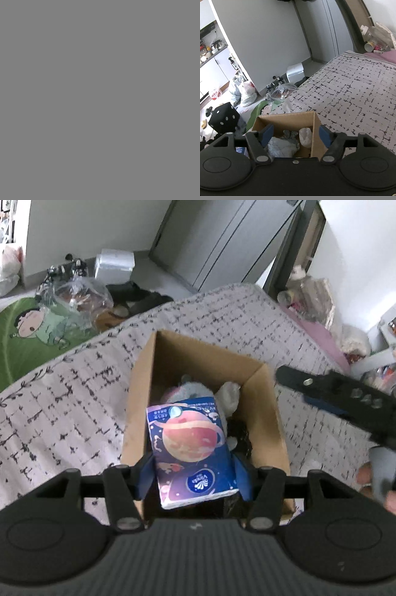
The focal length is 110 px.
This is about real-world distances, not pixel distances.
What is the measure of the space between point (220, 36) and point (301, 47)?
1.97 m

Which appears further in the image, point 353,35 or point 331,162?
point 353,35

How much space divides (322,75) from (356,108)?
0.21m

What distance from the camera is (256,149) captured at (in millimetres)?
63

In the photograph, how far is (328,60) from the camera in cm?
140.2

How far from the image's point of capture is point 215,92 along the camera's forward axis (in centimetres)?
180.8

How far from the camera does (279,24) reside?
3.704ft

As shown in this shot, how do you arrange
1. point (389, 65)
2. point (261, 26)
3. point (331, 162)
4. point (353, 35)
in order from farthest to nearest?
point (261, 26) → point (353, 35) → point (389, 65) → point (331, 162)

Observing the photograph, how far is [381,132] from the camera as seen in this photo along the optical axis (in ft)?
0.72

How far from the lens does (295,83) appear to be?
48.80 inches

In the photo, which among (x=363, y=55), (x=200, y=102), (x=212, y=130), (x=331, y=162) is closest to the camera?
(x=331, y=162)

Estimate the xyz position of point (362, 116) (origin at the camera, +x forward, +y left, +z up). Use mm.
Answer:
(279, -184, -51)

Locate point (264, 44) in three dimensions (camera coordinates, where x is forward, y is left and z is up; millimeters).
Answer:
(1132, 378, 609)

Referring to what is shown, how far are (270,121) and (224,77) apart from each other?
2.30 metres

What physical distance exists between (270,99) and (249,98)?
36.5 centimetres

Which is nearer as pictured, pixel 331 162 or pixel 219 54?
pixel 331 162

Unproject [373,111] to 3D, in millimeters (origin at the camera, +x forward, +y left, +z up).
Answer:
(273, -221, -37)

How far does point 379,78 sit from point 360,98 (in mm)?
131

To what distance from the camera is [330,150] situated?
0.213 feet

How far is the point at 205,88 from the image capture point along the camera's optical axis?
6.517ft

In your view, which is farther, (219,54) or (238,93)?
(219,54)

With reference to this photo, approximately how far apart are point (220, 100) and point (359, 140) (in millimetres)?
2173

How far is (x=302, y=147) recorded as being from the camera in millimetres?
267
